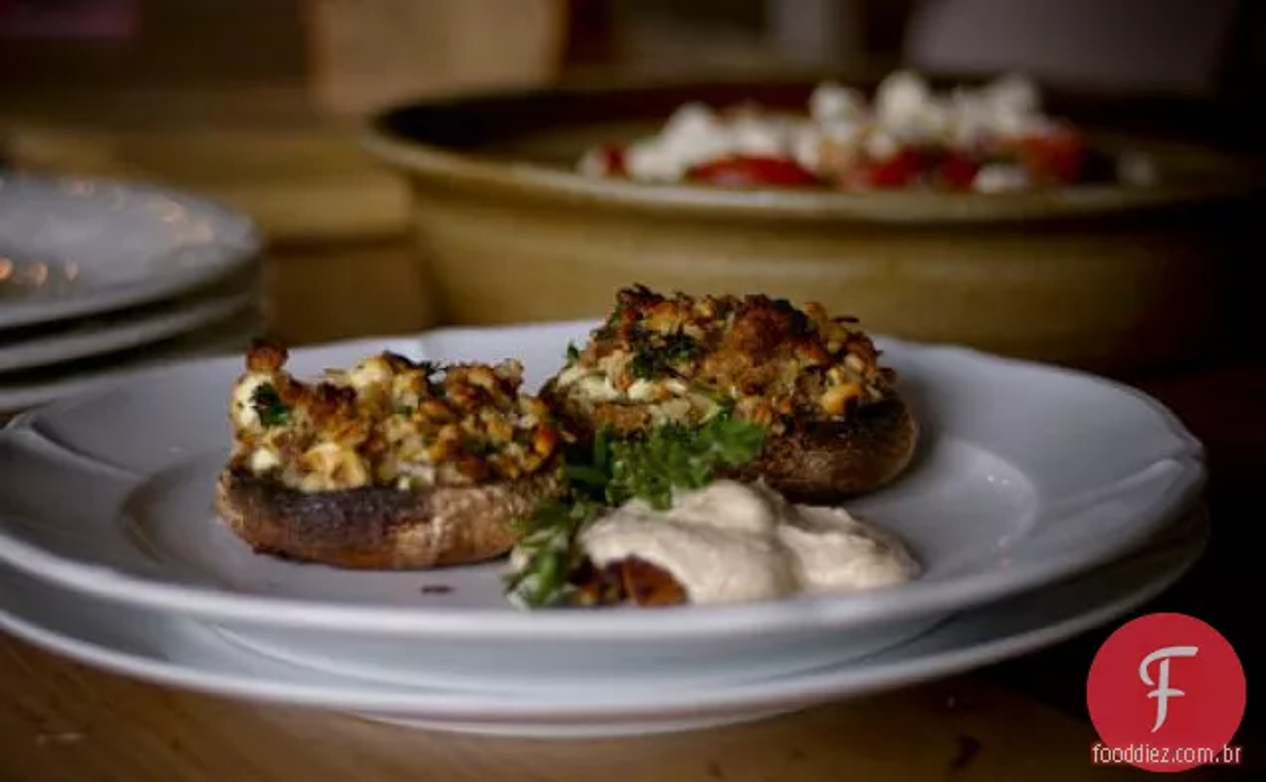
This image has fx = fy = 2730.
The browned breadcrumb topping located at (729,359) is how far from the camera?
It's roughly 22.4 in from the lens.

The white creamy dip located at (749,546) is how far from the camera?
It's roughly 19.2 in from the lens.

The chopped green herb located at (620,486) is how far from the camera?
It's roughly 20.5 in from the lens.

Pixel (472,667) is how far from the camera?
It's roughly 18.5 in from the lens.

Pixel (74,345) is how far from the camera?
It's roughly 25.5 in from the lens.

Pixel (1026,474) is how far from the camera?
It's roughly 22.0 in from the lens.

